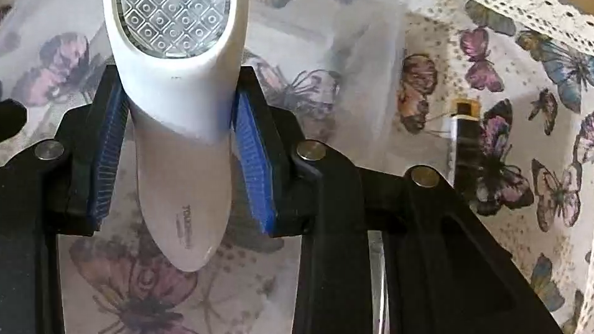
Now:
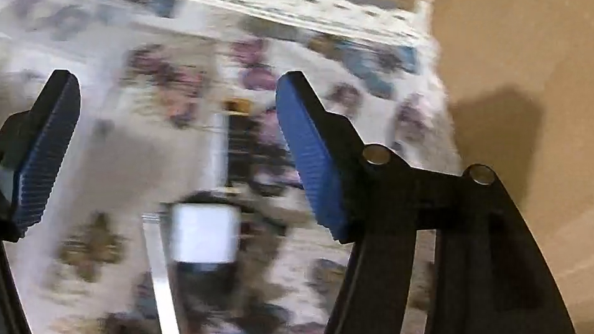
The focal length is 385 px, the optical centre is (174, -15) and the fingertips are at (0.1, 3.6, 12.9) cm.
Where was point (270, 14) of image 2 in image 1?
[489, 1]
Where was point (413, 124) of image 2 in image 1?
[591, 142]
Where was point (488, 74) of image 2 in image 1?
out of view
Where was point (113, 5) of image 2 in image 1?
out of view
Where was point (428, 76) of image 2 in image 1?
out of view
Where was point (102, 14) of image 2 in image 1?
out of view
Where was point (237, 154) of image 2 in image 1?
[468, 166]
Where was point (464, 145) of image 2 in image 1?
out of view
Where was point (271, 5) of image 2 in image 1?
out of view
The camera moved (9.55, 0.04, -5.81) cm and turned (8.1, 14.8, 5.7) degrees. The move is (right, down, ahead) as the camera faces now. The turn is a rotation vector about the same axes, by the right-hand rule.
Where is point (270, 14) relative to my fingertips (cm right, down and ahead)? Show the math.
Match in image 1: (489, 1)
Lens distortion: too large to triangulate
Depth by eye ~ 33.4 cm
Right of the camera ~ 8.5 cm
Down from the camera ~ 2.6 cm
From the fingertips = (right, down, depth) - fingertips = (8.5, 2.6, 33.4) - (0.1, 3.6, 12.9) = (8.4, -1.0, 20.5) cm
If I closed now, would that point be between the fingertips? no
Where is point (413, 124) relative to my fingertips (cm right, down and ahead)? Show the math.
Match in image 1: (591, 142)
Lens distortion: too large to triangulate
Depth by eye ~ 25.8 cm
Right of the camera ~ 19.8 cm
Down from the camera ~ 11.5 cm
From the fingertips = (right, down, depth) - fingertips = (19.8, 11.5, 25.8) - (0.1, 3.6, 12.9) = (19.7, 7.9, 12.9) cm
If I closed now, would that point be between the fingertips? no
